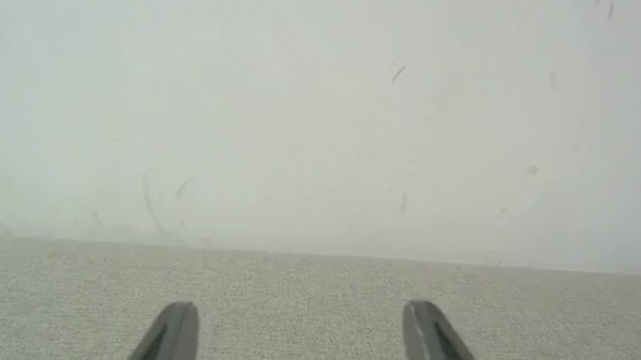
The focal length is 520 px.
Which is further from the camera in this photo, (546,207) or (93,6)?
(546,207)

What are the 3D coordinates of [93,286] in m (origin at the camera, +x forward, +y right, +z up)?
(0.335, -0.148, -0.069)

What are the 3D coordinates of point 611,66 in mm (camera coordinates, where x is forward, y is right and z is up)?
(505, 270, 104)

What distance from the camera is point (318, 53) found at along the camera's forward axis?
0.498 meters

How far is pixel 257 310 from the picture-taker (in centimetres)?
32.2

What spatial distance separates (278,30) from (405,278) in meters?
0.249

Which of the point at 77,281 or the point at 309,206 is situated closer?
the point at 77,281

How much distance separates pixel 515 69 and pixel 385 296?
0.887 ft

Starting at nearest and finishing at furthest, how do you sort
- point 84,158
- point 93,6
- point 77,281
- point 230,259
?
point 77,281 < point 230,259 < point 93,6 < point 84,158

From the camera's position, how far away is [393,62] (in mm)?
502

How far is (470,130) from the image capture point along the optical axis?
525 millimetres

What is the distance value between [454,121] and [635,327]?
0.253 m

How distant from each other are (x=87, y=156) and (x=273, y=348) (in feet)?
1.120

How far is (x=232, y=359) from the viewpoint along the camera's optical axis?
273mm

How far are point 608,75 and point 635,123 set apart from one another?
0.060m

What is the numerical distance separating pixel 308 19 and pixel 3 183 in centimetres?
34.7

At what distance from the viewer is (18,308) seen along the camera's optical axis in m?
0.305

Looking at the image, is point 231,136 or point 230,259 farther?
point 231,136

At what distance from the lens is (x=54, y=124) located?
0.518m

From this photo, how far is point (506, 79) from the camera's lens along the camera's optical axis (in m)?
0.507

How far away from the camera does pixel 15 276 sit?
343 millimetres

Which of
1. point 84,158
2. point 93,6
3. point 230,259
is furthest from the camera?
point 84,158

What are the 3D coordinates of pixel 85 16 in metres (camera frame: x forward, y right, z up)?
(0.485, -0.204, 0.140)
